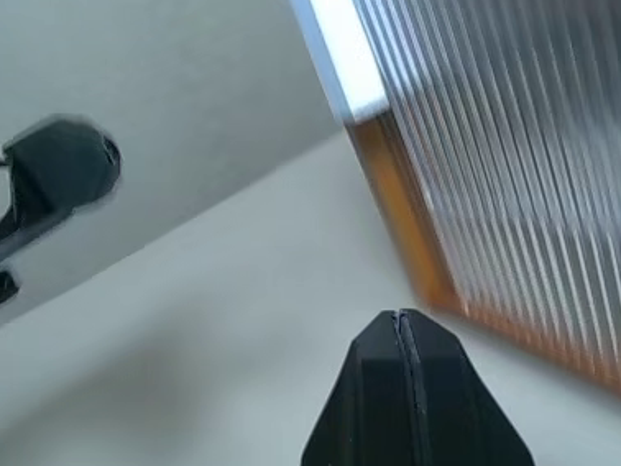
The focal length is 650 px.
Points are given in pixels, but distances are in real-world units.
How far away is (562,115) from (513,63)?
0.080 feet

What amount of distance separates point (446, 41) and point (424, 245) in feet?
0.39

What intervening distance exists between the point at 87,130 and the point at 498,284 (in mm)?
188

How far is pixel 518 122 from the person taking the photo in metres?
0.23

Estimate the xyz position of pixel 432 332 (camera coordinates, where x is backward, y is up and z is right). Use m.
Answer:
(-0.091, -0.014, 0.017)

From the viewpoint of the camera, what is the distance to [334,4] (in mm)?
276

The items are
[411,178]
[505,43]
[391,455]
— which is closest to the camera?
[391,455]

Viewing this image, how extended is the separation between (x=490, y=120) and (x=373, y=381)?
7.15 inches

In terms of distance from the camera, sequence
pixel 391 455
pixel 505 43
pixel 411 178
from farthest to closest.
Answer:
pixel 411 178 > pixel 505 43 > pixel 391 455

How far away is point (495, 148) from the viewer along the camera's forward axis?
0.25m

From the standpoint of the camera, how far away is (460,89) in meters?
0.25

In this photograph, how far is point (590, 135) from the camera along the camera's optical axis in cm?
20.5

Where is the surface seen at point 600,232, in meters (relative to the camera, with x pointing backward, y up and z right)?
(-0.223, 0.000, 0.102)

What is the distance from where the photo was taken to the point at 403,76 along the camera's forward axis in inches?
10.71

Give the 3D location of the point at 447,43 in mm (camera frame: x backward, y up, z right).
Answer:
(-240, 68, 50)

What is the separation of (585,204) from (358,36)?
120mm

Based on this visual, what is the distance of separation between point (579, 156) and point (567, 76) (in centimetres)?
2.8

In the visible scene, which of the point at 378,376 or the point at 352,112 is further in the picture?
the point at 352,112

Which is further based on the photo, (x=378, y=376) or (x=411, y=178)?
(x=411, y=178)

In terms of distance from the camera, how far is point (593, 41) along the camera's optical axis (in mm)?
187

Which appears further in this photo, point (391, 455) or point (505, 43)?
point (505, 43)

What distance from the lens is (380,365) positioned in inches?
3.24

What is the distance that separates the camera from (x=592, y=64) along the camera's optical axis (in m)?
0.19
